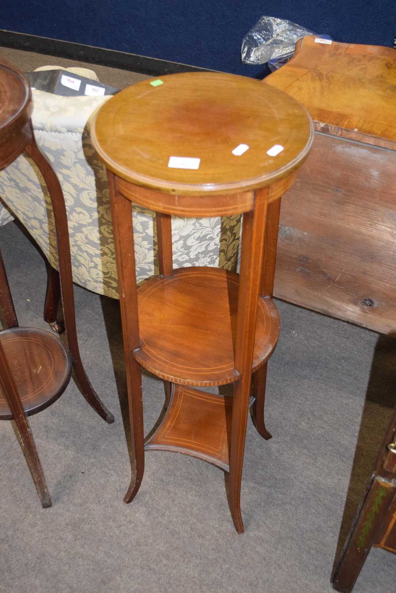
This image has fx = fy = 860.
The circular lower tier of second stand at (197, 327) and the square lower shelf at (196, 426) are 0.36 m apart.
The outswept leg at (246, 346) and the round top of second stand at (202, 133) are 0.40 m apart.
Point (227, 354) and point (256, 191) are 0.42 m apart.
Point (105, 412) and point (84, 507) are 0.26 m apart.
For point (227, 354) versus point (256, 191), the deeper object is point (227, 354).
